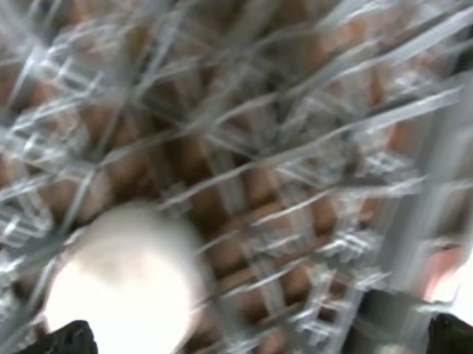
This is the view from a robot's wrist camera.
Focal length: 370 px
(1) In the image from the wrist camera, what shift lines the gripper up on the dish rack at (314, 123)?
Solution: Right 4.3 centimetres, up 0.7 centimetres.
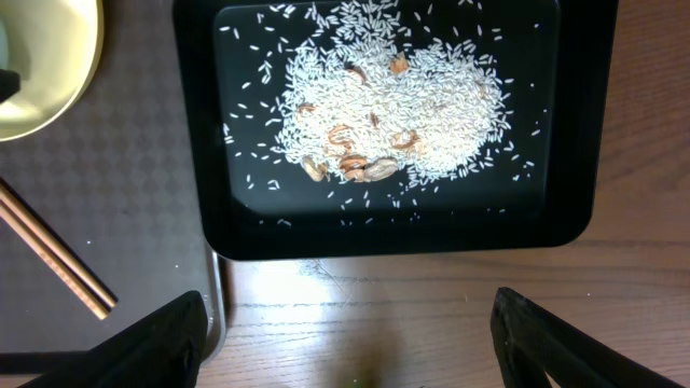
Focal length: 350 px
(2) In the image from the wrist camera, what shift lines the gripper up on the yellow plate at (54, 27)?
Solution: Left 20.5 centimetres, up 7.6 centimetres.
